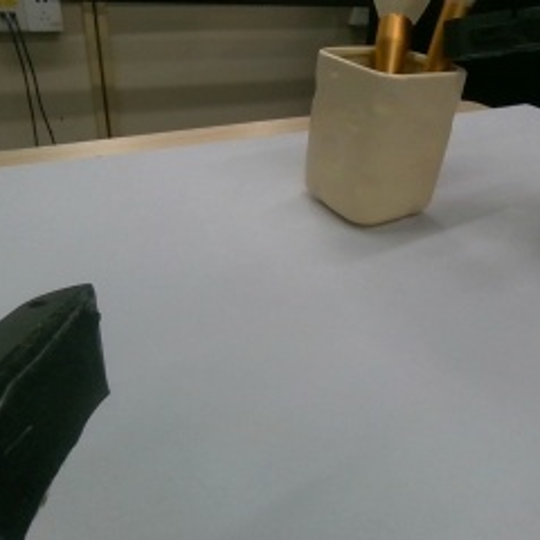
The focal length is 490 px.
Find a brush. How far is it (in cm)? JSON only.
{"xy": [394, 50], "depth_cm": 34.2}
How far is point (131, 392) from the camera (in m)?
0.22
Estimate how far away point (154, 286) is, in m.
0.28
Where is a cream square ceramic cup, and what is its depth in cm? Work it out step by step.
Pixel: (381, 115)
Opposite edges: (371, 223), (390, 76)
Span in the image = √((390 - 371)² + (223 - 76)²) = 148 px
True span ≈ 9.9 cm
Distance from the camera = focal length × true span / span in the image = 490 × 9.9 / 148 = 32.8 cm
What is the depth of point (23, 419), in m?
0.07
